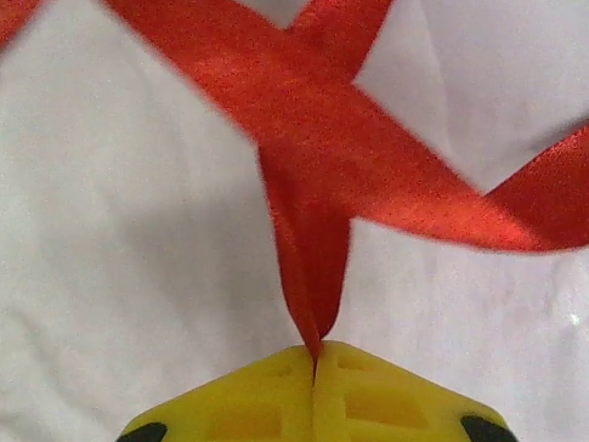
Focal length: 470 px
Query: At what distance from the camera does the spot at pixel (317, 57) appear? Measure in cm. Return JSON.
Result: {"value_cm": 9.0}
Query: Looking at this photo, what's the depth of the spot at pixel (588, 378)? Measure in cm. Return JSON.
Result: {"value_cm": 11.7}
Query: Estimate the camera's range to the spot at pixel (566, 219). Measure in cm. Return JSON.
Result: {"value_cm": 10.1}
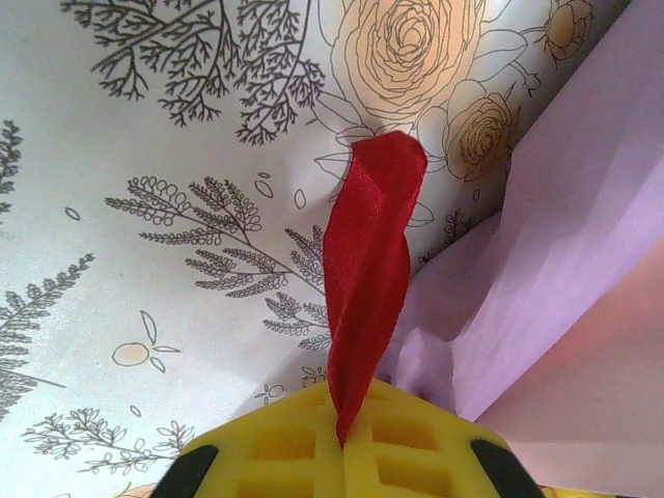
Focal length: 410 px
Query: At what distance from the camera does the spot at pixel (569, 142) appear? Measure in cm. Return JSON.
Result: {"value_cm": 9.1}
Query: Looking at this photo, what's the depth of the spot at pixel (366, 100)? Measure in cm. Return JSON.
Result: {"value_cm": 9.8}
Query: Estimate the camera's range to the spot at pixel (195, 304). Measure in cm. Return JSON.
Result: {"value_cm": 10.4}
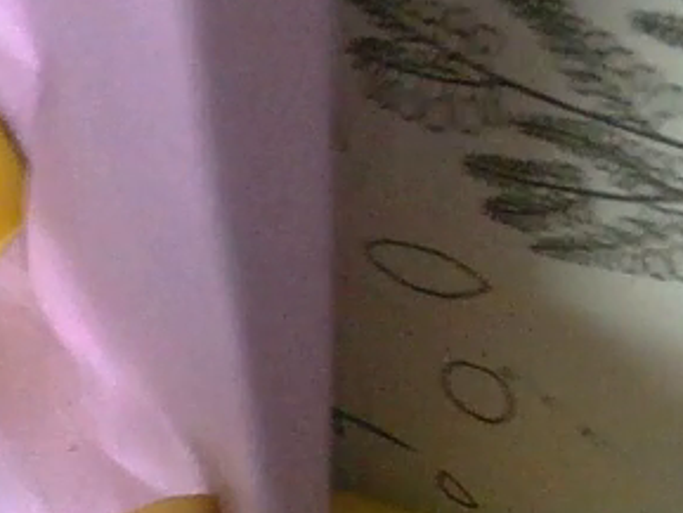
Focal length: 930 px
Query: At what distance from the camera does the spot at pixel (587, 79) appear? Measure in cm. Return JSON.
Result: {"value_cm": 6.0}
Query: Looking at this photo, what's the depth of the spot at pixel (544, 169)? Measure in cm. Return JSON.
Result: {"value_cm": 6.5}
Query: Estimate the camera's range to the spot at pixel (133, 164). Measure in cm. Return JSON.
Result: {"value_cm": 8.4}
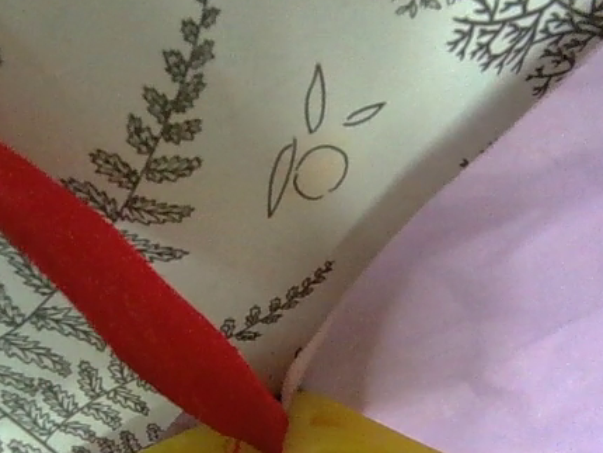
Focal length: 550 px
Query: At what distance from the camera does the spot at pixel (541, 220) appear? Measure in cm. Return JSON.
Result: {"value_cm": 8.2}
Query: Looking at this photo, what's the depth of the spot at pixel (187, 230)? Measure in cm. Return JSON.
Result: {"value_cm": 6.4}
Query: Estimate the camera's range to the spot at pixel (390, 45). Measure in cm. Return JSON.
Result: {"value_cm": 6.0}
